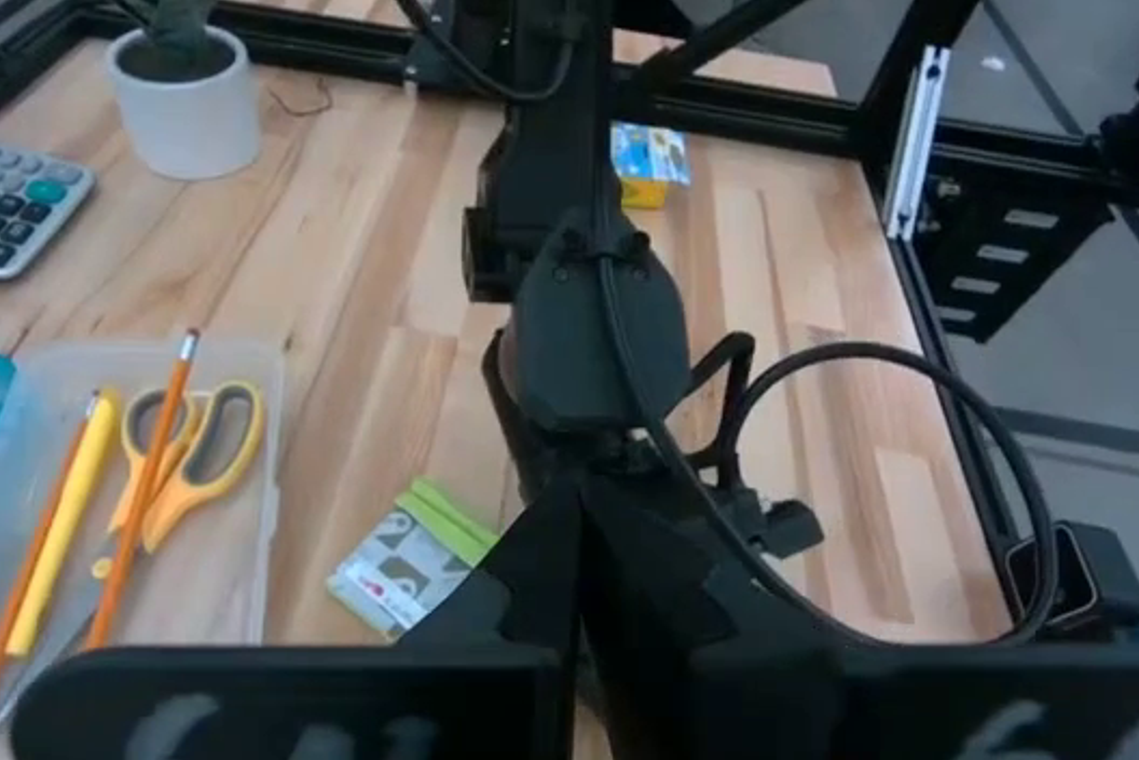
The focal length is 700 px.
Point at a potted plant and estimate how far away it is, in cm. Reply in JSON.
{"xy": [177, 59], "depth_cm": 49.8}
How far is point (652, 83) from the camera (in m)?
0.635
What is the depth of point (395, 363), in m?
0.438
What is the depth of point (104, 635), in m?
0.308
